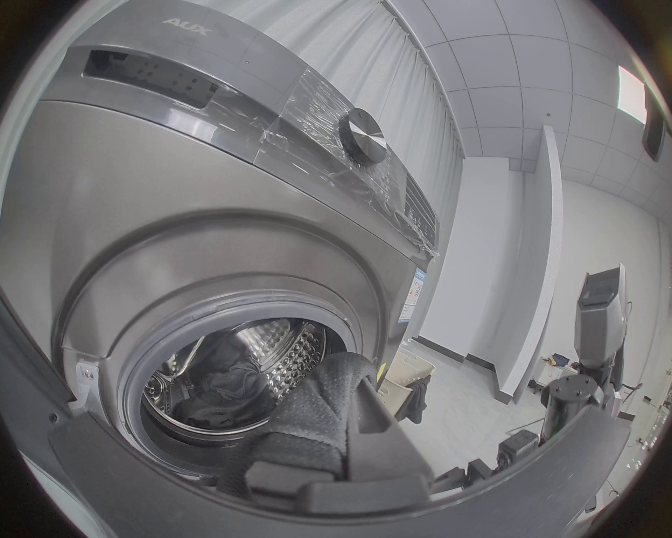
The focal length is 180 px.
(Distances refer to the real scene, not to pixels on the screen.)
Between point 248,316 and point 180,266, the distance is 6.6 centimeters.
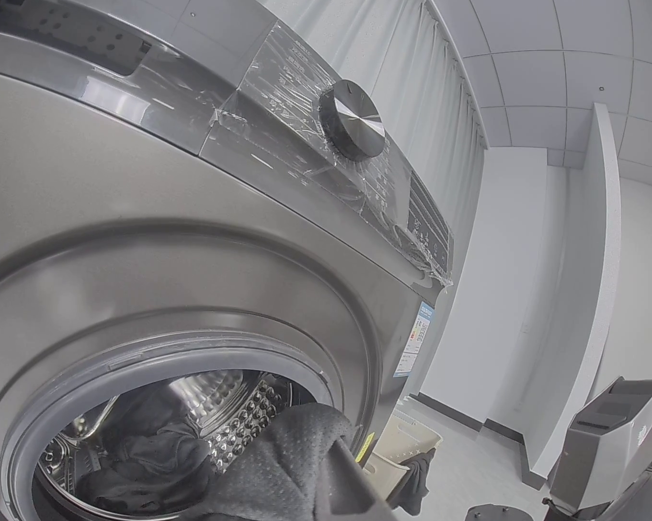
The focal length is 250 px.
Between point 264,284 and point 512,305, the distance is 251.9 centimeters.
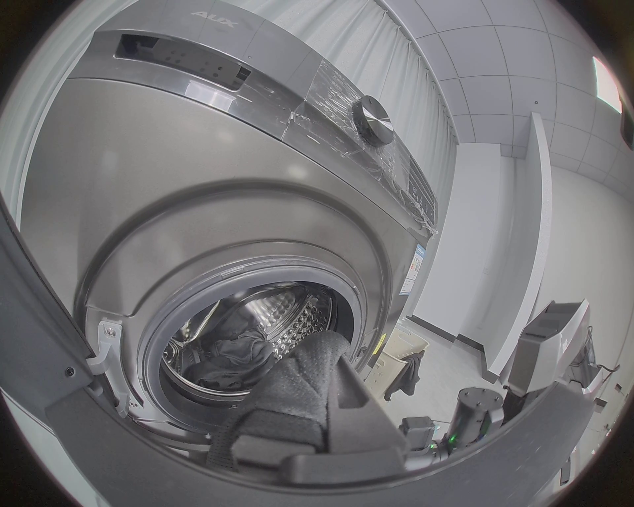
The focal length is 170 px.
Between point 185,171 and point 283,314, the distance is 53.8 centimeters.
